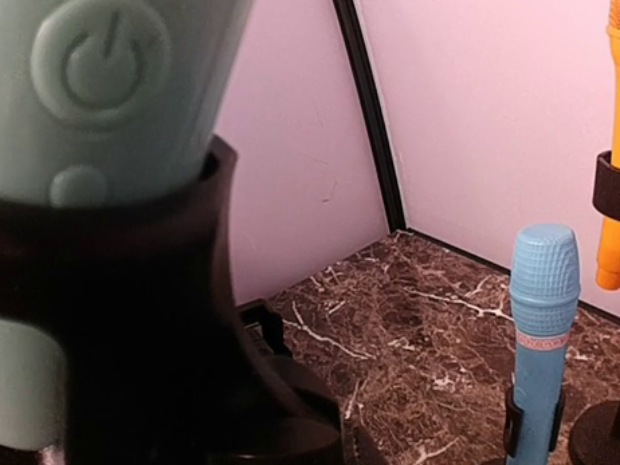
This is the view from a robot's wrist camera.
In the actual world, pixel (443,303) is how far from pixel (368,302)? 13.1 cm.
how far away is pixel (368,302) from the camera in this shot 78.3 cm.
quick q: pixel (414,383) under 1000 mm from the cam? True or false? True.
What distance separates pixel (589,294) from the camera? 61.8 cm.
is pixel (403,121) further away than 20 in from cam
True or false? True.
